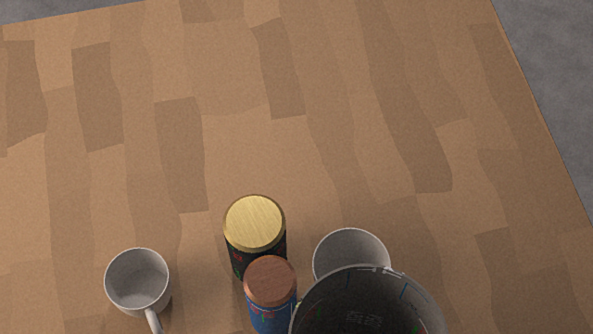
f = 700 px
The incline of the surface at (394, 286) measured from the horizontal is 90°.
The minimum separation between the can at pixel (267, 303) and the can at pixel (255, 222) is 0.9 centimetres.
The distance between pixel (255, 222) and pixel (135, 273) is 18.7 centimetres.
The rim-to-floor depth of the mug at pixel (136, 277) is 5.2 centimetres.
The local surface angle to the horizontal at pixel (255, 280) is 0°.
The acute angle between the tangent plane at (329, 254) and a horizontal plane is 82°.
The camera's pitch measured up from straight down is 27°.
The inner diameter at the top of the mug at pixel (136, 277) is 6.8 centimetres.
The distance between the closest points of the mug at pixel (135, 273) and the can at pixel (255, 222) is 6.8 centimetres.
